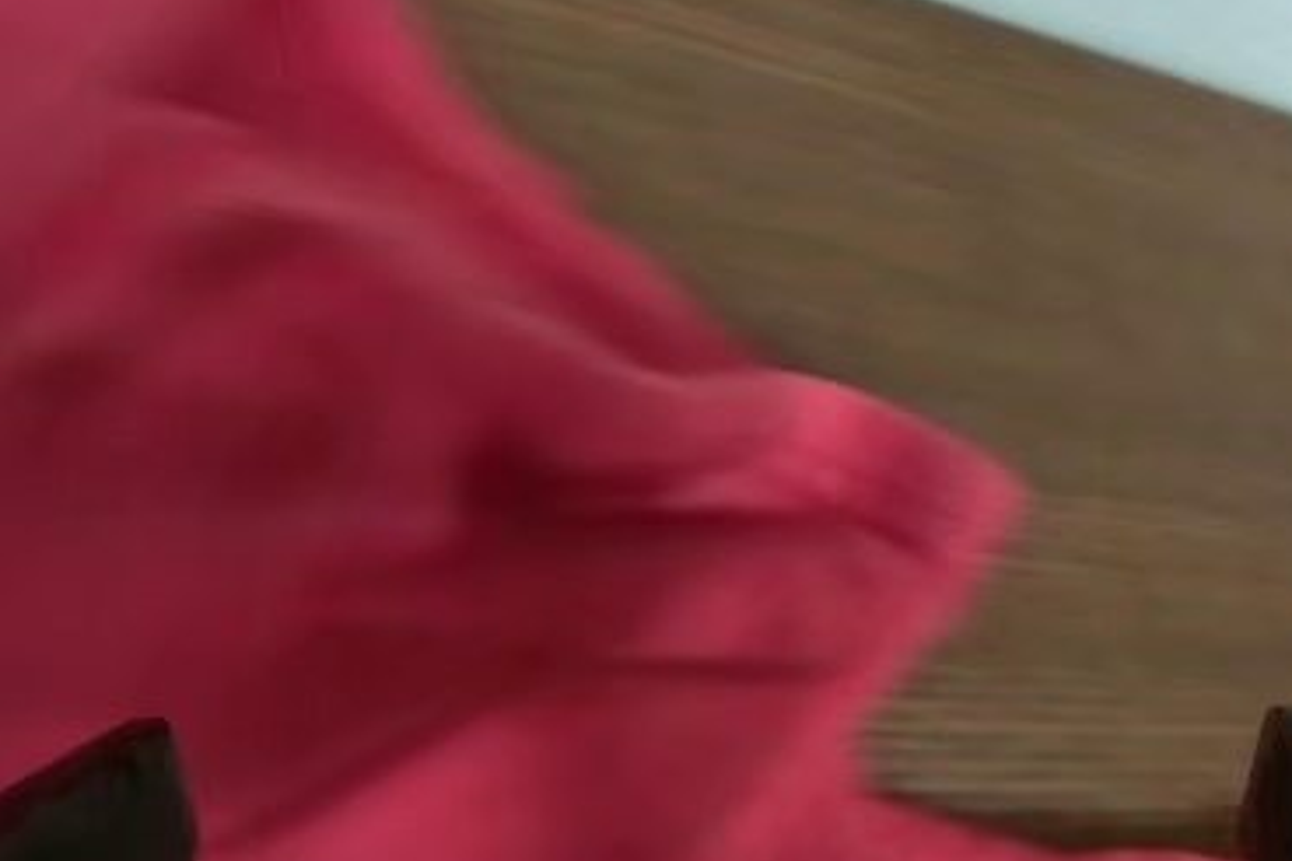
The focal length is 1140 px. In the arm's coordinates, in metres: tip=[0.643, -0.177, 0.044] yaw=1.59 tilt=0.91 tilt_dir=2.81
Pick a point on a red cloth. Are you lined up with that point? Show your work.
Red cloth: pixel (159, 400)
Where the gripper would land if lowered straight down: (567, 788)
Offset right in the image ≈ -0.050 m
Offset up in the image ≈ 0.040 m
Image right, in the arm's axes = (cos(yaw), sin(yaw)) = (cos(1.59), sin(1.59)) = (-0.019, 1.000)
Image up, in the arm's axes = (-sin(yaw), cos(yaw)) = (-1.000, -0.019)
Move = offset right × image right + offset up × image up = -0.050 × (-0.019, 1.000) + 0.040 × (-1.000, -0.019) = (-0.039, -0.051) m
New position = tip + move = (0.643, -0.177) + (-0.039, -0.051) = (0.604, -0.228) m
Distance to move = √((-0.039)² + (-0.051)²) = 0.064 m
Lined up (within 0.02 m)? 0.064 ≥ 0.02, so no
